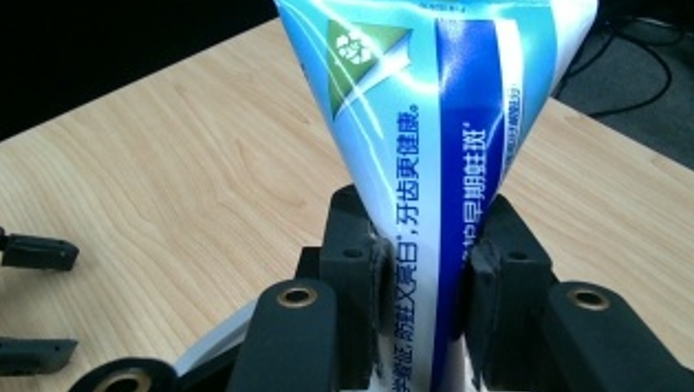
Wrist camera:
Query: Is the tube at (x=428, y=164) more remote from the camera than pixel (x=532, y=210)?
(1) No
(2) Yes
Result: 1
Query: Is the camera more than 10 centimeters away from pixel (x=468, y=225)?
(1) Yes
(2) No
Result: 2
